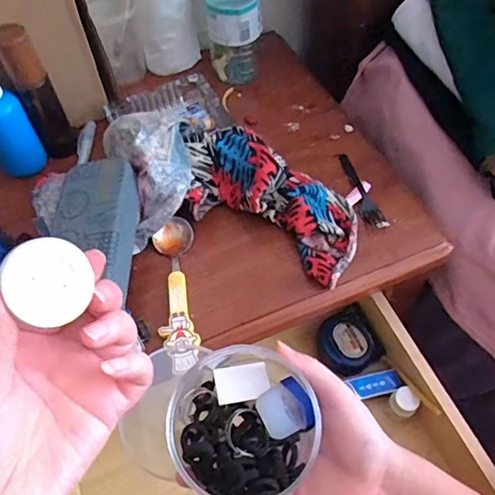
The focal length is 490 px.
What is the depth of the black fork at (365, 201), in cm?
50.7
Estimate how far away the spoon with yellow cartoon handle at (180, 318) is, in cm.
44.3
